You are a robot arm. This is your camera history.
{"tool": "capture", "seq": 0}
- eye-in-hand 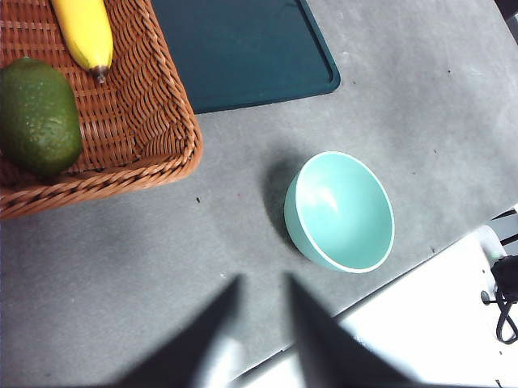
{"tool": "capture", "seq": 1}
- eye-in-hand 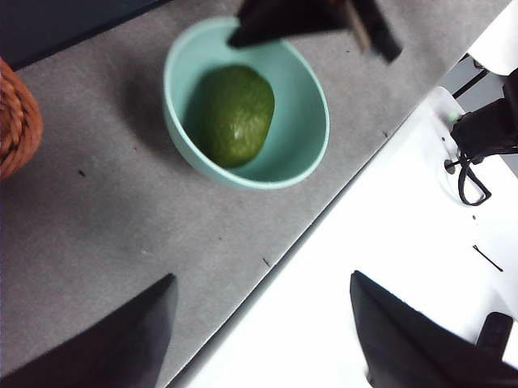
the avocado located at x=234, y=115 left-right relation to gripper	Left.
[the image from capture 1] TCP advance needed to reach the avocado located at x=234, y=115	16 centimeters.
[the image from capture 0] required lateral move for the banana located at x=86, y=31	Left.
